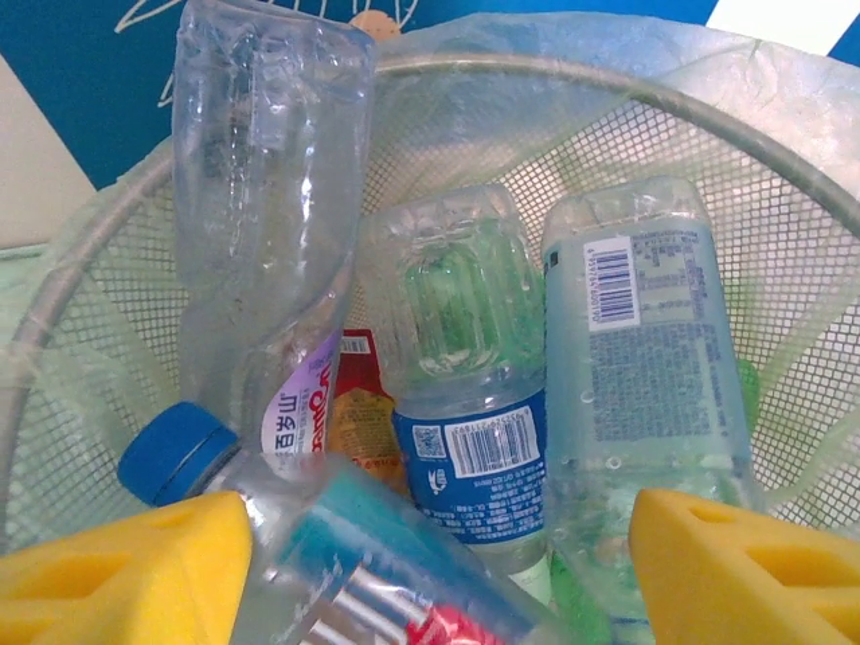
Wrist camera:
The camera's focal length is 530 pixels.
If I wanted my jaws lined up with the blue-labelled bottle located at (642, 382), how far would I slide sideways? Reply in plain English. -> That's 0.057 m right.
Is the separation between the blue label located at (476, 470) and the tool tip below 0.04 m? -> no
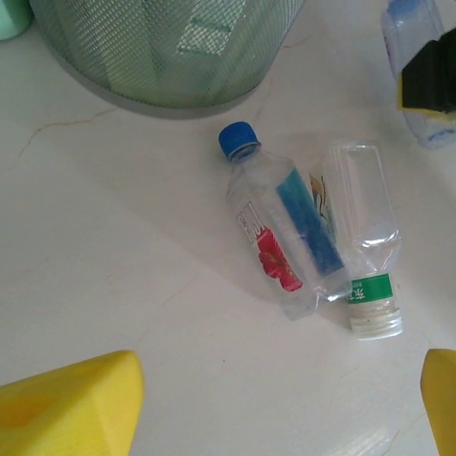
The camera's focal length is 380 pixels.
If I wanted my jaws lined up with the blue-capped bottle located at (269, 200), how far would I slide sideways? Reply in plain English. -> That's 0.007 m left.
Is the separation between the blue label located at (295, 196) and the tool tip below 0.4 m? -> yes
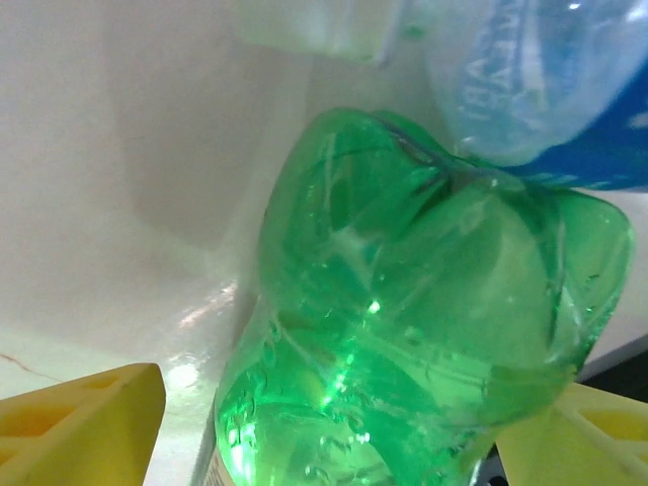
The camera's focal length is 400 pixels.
If I wanted my jaws lined up with the green bottle located at (439, 291), how far would I slide sideways? Reply in plain English. -> That's 0.020 m right.
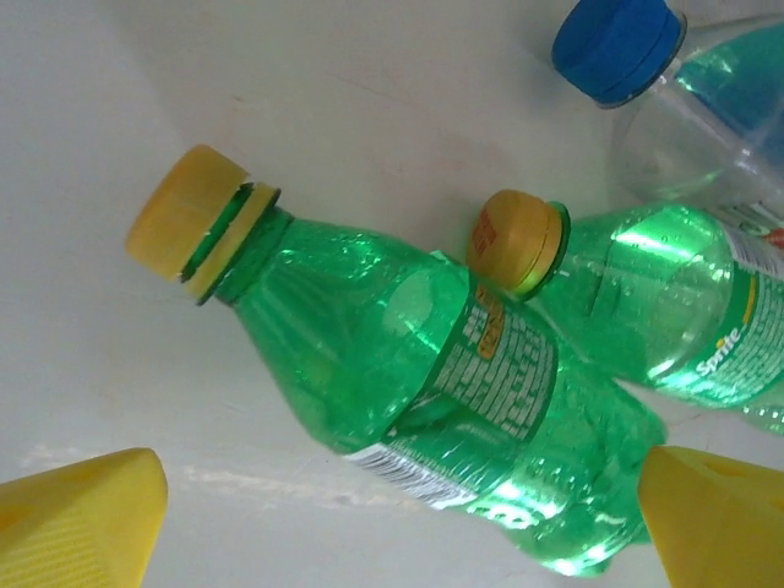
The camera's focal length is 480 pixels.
If I wanted my jaws lined up with the blue cap located at (614, 45), how far would I slide sideways? Reply in plain English. -> That's 0.059 m right.
